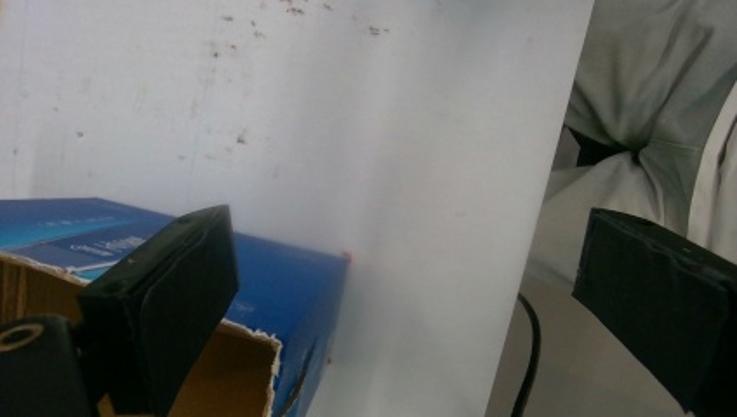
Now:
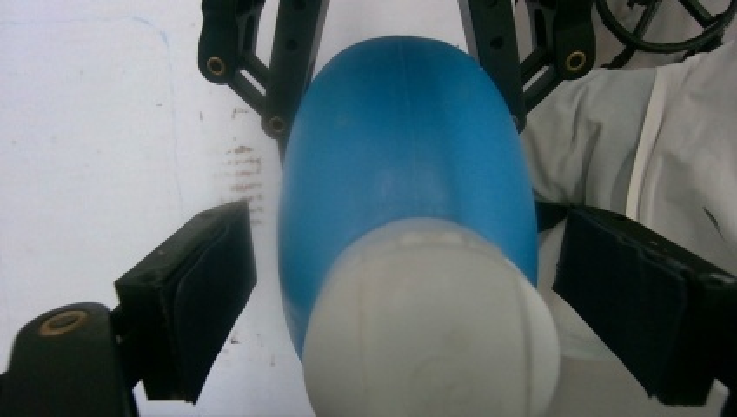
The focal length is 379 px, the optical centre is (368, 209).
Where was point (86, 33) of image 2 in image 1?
out of view
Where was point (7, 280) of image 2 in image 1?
[31, 19]
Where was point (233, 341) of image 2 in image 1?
[240, 141]
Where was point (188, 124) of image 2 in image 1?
out of view
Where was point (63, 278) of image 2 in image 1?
[86, 31]
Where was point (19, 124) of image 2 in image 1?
out of view
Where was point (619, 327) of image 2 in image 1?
on the gripper
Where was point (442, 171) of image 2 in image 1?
moved
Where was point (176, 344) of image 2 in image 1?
on the gripper
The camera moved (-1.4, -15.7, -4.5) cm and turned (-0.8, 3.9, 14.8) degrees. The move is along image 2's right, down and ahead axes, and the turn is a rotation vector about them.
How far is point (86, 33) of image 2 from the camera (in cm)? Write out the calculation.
Match in image 1: out of view, so can't triangulate
Estimated depth ≈ 33.0 cm
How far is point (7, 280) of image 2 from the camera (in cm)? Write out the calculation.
Match in image 1: (31, 19)
Lens distortion: small
With the camera's turn undone = (31, 19) rotated by (0.8, -3.9, -14.8) degrees = (-63, 102)
Shift in y = 102 - 280 = -178 px
Pixels from centre = 102 - 209 = -107 px
Depth = (focal length × move down - pixels from centre × move ahead) / shift = (379 × (-15.7) - (-107) × (-4.5)) / (-178) = (-5950.3 - 481.5) / (-178) = -6431.8 / (-178) = 36.1 cm
